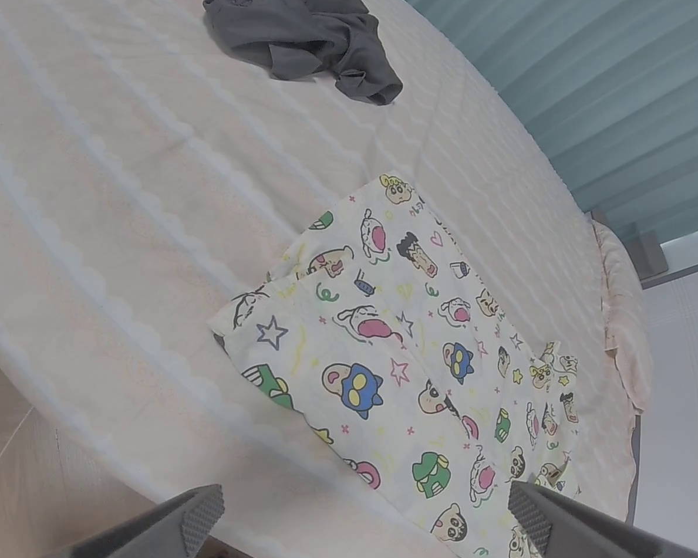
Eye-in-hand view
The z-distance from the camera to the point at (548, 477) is 34.6 cm.
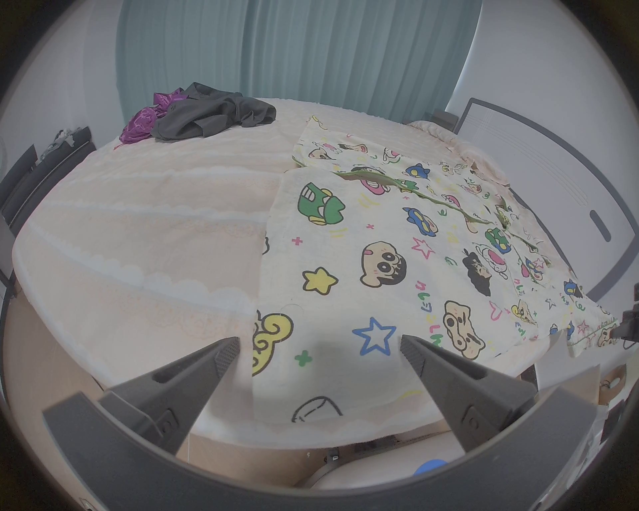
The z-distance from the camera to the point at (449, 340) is 10.1 cm.
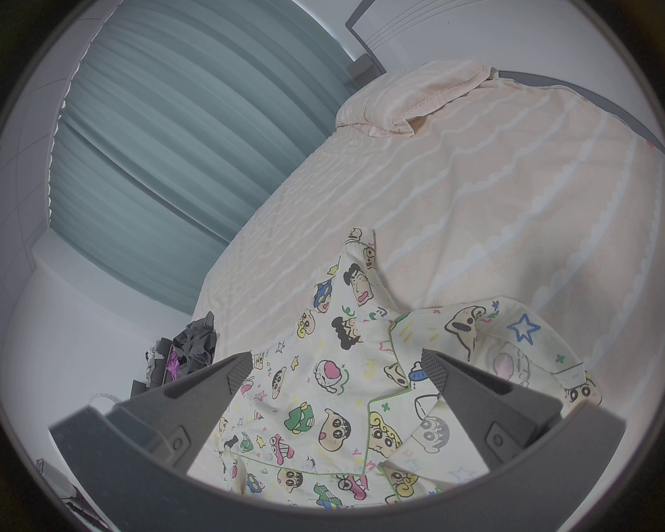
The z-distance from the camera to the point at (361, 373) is 18.1 cm.
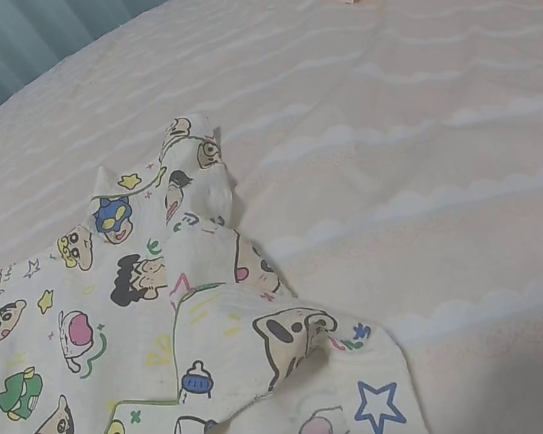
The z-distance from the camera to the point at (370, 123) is 27.2 cm.
